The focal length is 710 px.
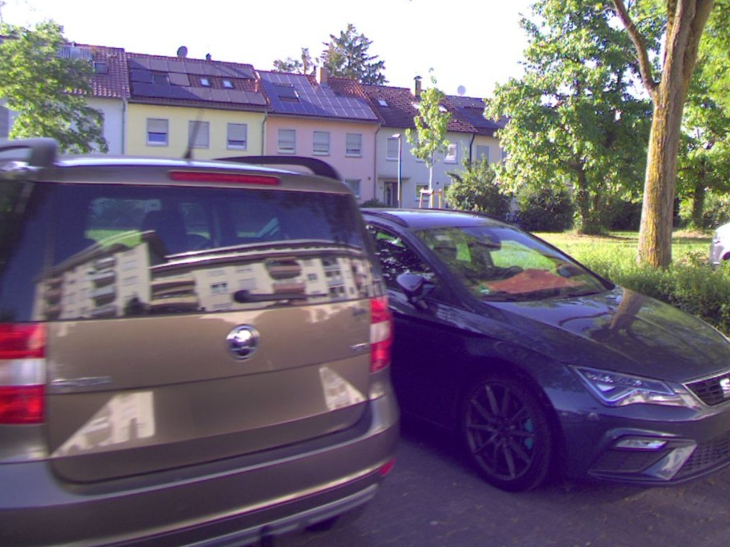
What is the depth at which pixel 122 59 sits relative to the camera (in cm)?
3899

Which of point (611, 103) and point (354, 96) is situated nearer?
point (611, 103)

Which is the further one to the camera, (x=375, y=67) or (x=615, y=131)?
(x=375, y=67)

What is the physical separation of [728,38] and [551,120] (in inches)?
622

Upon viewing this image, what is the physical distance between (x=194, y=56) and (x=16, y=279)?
4414 centimetres

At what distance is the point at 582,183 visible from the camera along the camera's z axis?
97.7ft

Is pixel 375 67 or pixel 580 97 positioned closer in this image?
pixel 580 97

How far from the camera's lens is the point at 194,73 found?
4134cm

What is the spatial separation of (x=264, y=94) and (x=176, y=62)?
5.76m

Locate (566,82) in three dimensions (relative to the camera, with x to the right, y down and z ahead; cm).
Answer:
(815, -745, 2790)

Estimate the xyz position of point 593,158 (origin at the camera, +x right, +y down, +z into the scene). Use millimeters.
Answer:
(8679, -4184, 26264)

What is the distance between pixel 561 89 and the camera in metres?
29.1

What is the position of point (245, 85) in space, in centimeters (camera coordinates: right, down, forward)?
(-695, -1065, 4147)

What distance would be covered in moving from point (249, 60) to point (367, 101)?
7854 millimetres

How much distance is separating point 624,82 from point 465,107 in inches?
906

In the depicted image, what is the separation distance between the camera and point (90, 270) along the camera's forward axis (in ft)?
7.14

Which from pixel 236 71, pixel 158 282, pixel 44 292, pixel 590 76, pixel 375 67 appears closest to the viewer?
pixel 44 292

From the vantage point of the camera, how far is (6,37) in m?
21.7

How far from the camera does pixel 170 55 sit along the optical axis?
42692 mm

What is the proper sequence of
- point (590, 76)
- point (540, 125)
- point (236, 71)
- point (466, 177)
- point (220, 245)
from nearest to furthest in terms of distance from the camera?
point (220, 245) < point (590, 76) < point (540, 125) < point (466, 177) < point (236, 71)

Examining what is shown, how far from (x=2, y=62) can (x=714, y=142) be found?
30821mm

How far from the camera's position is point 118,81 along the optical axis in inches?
1445

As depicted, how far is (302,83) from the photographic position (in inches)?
1779
